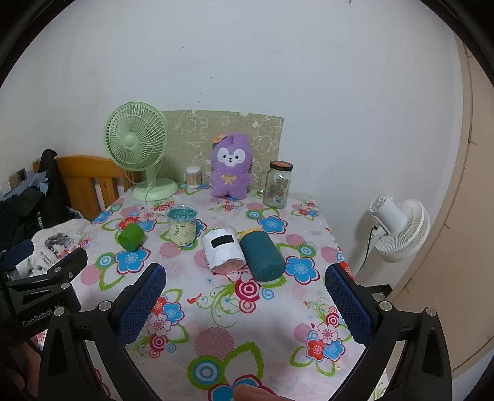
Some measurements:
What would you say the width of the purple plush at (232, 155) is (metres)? about 0.124 metres
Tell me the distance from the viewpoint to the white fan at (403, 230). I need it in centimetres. about 54.4 centimetres
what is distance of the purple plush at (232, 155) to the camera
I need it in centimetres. about 60.5 centimetres
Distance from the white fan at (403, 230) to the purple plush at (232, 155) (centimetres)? about 70.7 centimetres
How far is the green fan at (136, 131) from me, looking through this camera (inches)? about 17.0 inches
